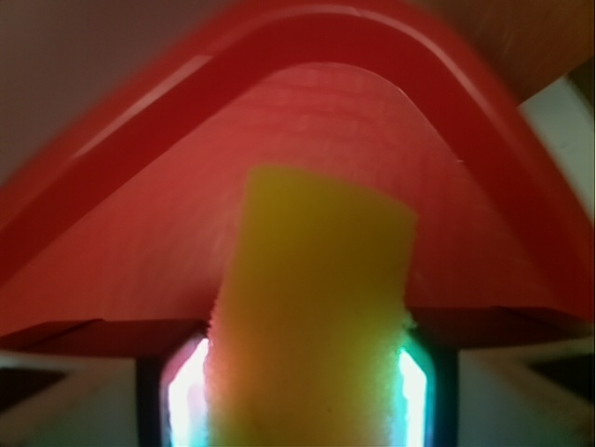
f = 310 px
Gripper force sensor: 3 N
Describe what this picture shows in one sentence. A blurry close-up shows a yellow object between the two jaws of a gripper, above a red surface with a raised, rounded rim.
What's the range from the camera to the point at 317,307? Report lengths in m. It's about 0.105 m away.
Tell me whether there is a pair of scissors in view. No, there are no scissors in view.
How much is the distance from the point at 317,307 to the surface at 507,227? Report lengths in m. About 0.075 m apart.
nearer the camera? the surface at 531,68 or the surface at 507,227 The nearer one is the surface at 531,68.
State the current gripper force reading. 3 N
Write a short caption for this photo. Yellow object between gripper jaws
